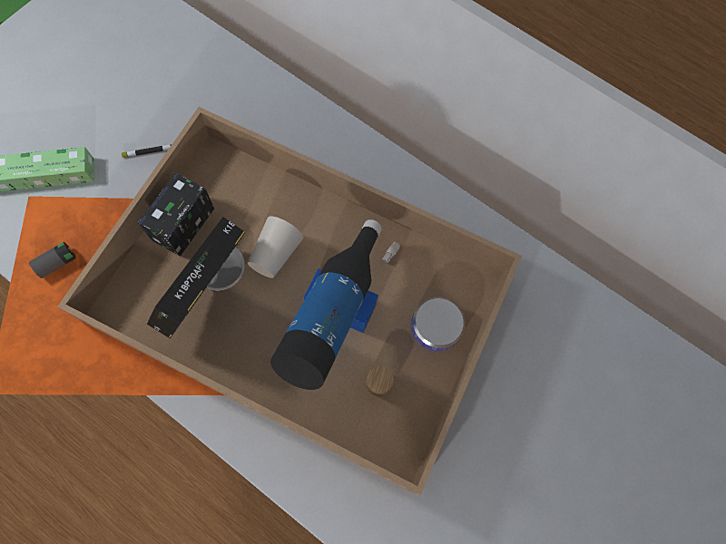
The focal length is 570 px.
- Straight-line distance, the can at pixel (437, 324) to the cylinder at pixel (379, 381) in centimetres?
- They're about 13.1 centimetres apart.
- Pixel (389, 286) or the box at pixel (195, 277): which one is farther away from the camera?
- Probably pixel (389, 286).
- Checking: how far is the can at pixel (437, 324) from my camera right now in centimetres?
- I'd say 91.4 centimetres.
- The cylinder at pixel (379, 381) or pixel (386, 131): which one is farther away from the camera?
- I'd go with pixel (386, 131).
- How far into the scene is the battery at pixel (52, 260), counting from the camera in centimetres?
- Depth: 92.4 centimetres.
